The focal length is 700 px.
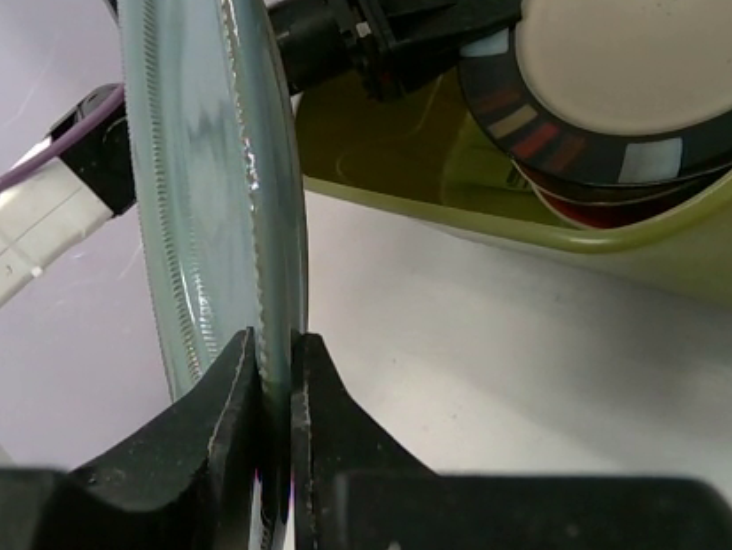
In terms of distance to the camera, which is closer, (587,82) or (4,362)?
(587,82)

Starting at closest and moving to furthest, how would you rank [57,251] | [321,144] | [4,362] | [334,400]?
[334,400] < [57,251] < [321,144] < [4,362]

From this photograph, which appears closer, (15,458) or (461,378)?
(461,378)

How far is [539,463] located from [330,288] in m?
0.336

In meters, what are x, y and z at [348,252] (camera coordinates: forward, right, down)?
(0.729, -0.020, -0.023)

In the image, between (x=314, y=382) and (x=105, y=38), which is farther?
(x=105, y=38)

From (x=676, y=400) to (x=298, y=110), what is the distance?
12.60 inches

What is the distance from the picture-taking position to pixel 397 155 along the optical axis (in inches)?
22.26

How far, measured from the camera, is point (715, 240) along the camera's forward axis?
0.835ft

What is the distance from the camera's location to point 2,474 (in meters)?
0.033

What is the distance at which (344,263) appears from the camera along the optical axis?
72.8cm

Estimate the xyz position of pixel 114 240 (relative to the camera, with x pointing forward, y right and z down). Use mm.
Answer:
(841, -313, -43)

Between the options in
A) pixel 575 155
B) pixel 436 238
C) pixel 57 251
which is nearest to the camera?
pixel 575 155

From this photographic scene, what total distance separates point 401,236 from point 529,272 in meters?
0.171

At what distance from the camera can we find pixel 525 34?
1.339 ft

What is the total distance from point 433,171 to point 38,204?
0.314 metres

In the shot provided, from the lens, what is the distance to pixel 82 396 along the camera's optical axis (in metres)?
0.850

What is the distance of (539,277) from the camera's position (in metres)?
0.509

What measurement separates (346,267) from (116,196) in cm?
33.5

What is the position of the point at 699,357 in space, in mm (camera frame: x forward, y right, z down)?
(396, 182, 45)

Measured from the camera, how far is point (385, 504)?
0.033m

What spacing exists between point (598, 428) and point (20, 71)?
703mm

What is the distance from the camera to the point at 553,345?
0.478 m
